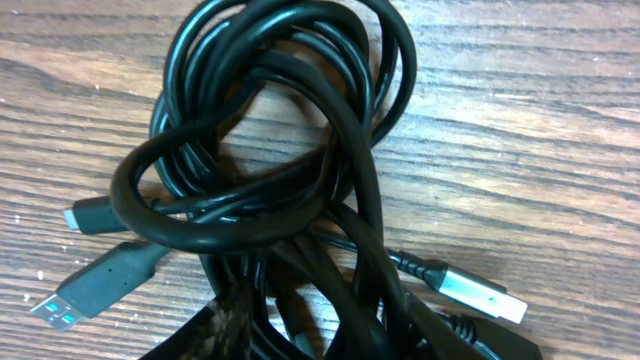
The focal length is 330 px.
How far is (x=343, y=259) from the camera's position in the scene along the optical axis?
4.77 inches

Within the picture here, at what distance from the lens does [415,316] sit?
0.07m

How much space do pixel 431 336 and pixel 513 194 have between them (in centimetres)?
7.9

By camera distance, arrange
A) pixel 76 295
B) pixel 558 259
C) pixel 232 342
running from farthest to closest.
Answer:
pixel 558 259 > pixel 76 295 > pixel 232 342

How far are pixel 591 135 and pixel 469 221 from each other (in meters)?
0.05

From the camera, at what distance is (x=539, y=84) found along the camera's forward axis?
0.375 ft

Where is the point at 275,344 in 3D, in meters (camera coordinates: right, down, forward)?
(-0.014, 0.052, 0.102)

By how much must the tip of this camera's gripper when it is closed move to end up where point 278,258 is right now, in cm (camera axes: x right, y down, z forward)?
(-1.5, -0.5, 2.5)

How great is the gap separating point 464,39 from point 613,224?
8.8 cm

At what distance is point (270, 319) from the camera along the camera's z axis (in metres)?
0.12

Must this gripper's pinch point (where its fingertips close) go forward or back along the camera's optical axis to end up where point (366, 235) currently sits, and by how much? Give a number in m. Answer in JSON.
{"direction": "back", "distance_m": 0.019}

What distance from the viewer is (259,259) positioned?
0.351ft

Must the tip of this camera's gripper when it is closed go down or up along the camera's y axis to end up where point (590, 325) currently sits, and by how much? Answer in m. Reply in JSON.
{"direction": "down", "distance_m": 0.022}

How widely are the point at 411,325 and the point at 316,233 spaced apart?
0.05 m

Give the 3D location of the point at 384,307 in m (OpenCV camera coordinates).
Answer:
(0.015, 0.030, 0.077)

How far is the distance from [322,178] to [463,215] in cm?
6.1

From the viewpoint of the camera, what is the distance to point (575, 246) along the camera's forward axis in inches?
4.73

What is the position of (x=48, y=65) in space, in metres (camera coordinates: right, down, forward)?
(-0.098, -0.041, 0.116)

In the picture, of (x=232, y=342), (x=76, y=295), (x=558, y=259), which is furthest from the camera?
(x=558, y=259)

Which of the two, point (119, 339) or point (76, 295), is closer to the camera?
point (76, 295)

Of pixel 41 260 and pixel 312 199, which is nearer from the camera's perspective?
pixel 312 199

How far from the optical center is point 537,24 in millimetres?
112

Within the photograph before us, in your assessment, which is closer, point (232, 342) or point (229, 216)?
point (232, 342)

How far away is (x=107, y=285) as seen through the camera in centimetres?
10.0

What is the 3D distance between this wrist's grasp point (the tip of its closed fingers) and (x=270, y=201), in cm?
3.2

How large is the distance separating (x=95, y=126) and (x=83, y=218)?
36 millimetres

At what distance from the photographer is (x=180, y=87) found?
91 millimetres
